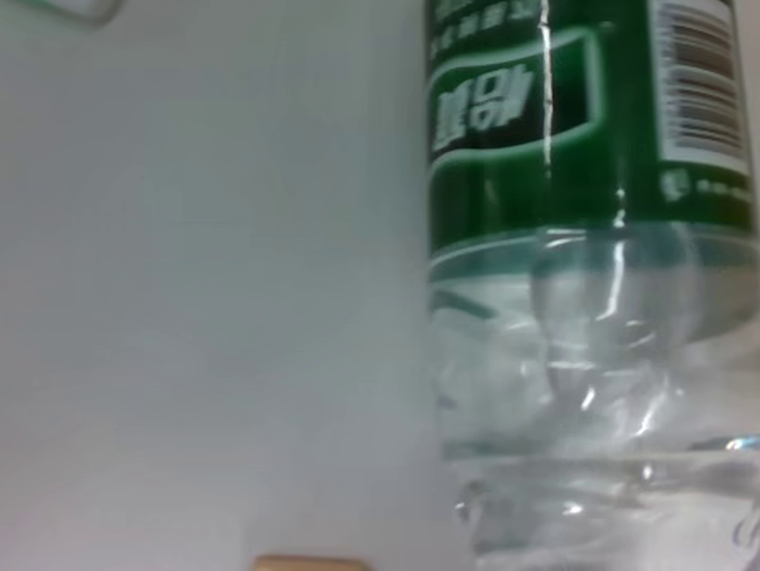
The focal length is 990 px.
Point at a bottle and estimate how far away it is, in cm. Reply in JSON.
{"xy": [605, 350], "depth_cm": 15.6}
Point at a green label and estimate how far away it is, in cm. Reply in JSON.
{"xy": [587, 103], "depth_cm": 16.4}
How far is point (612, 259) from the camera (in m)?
0.158
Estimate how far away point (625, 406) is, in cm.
15.5
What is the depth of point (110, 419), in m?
0.212
